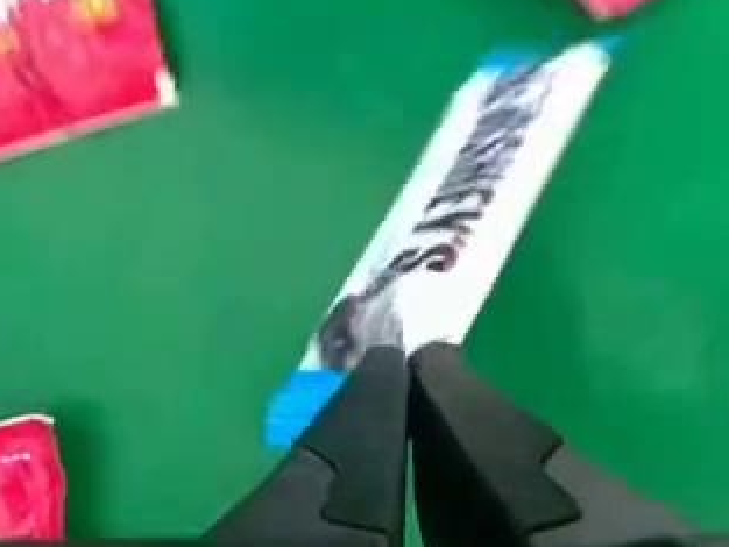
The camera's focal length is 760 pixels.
Which is closest to the camera between the surface at (623, 387) and the white-and-blue bar at (457, 212)?

The white-and-blue bar at (457, 212)

What's the distance from my viewpoint to the surface at (634, 273) (m)?

Roughly 0.161 m

Which is farther out, the surface at (667, 254) or the surface at (485, 445)?

The surface at (667, 254)

What's the z-distance of the surface at (637, 82) from the camera (m)?

Roughly 0.162 m

What's the range from the camera to the surface at (110, 441) (m)?

Roughly 0.183 m

